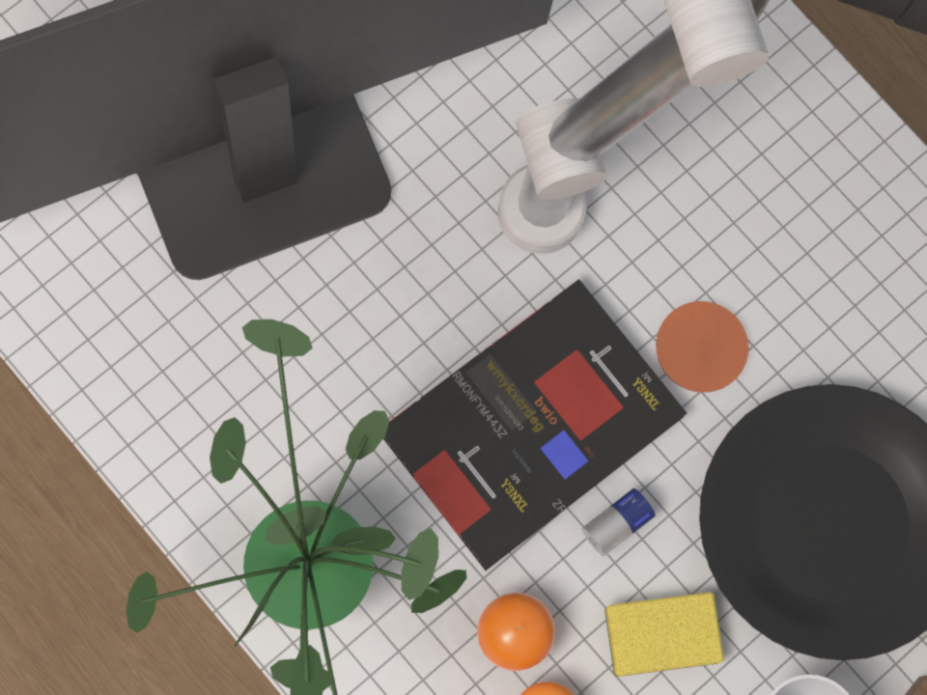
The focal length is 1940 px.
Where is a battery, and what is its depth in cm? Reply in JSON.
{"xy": [618, 521], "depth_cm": 176.1}
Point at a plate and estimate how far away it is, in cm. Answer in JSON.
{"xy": [822, 521], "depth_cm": 180.1}
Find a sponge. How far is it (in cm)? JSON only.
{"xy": [663, 634], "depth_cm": 174.9}
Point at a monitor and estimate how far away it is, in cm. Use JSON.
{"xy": [233, 89], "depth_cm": 157.2}
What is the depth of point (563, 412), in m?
1.794
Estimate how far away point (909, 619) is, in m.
1.771
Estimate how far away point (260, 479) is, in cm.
178.5
